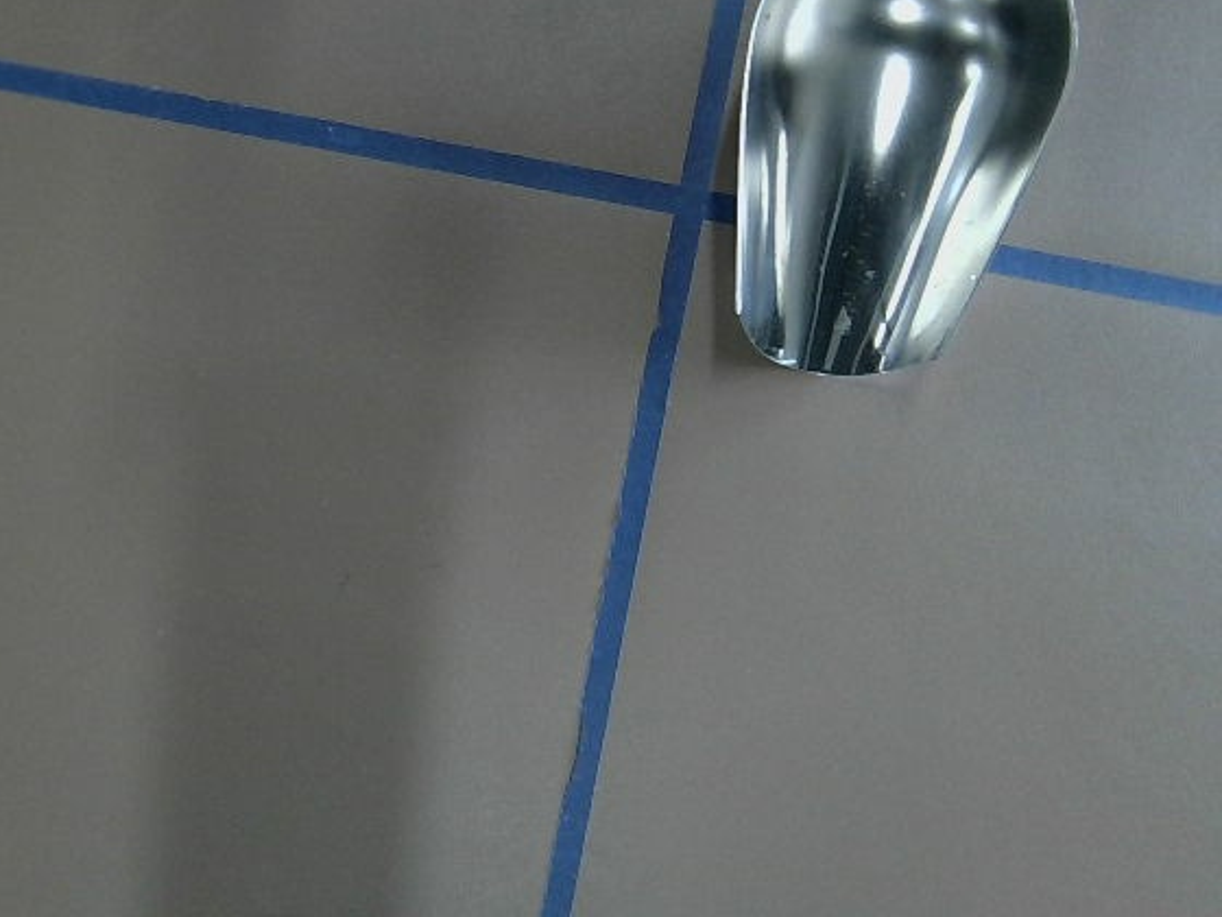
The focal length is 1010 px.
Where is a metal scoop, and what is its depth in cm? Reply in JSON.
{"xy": [913, 33], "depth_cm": 30.7}
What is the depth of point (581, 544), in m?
0.343
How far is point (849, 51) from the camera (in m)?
0.312
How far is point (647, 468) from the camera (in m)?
0.343
